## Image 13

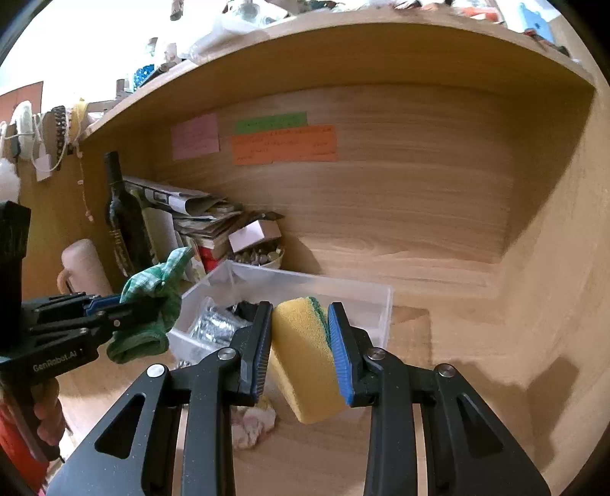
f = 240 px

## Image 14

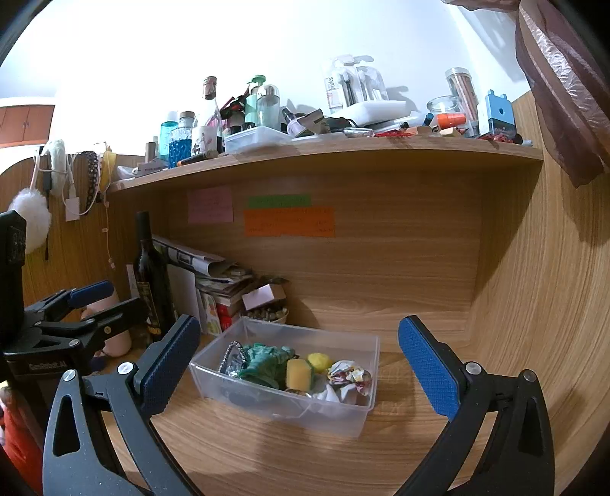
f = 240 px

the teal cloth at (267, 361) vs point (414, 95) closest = The teal cloth at (267, 361).
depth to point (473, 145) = 0.183 m.
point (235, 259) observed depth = 0.564 m.
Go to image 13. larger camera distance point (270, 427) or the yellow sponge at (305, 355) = Point (270, 427).
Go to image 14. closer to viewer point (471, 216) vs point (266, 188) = Point (471, 216).
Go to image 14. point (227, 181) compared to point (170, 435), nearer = Point (170, 435).
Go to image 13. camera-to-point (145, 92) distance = 0.183 m.
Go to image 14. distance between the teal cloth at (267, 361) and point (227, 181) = 0.361 m.
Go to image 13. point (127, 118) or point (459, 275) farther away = Point (459, 275).
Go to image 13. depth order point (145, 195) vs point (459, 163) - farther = Point (145, 195).
